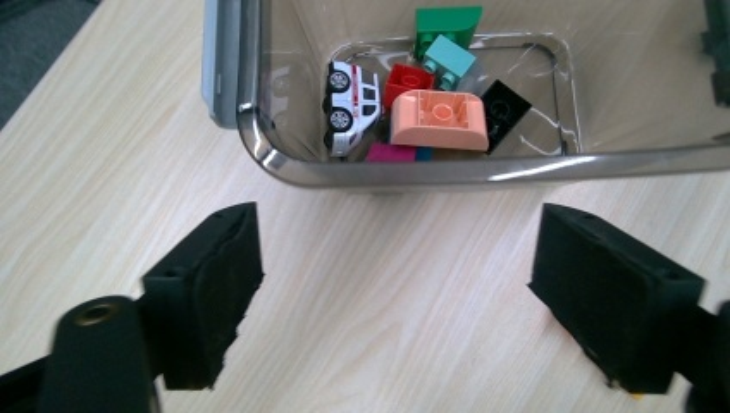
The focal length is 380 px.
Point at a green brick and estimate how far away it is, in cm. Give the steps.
Pixel: (448, 24)
Edge pixels: (414, 34), (475, 32)
Size in the image = √((475 - 414)² + (34 - 32)²) = 61 px
Real size ≈ 4.4 cm
Depth = focal length × real size / size in the image = 380 × 4.4 / 61 = 27.4 cm
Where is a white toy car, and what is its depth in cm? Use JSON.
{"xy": [350, 105], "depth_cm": 25.3}
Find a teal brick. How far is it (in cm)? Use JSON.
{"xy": [448, 59], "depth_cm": 26.2}
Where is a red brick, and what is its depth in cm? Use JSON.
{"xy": [408, 81], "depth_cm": 26.6}
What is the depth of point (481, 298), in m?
0.27
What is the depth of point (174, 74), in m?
0.31
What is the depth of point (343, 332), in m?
0.28
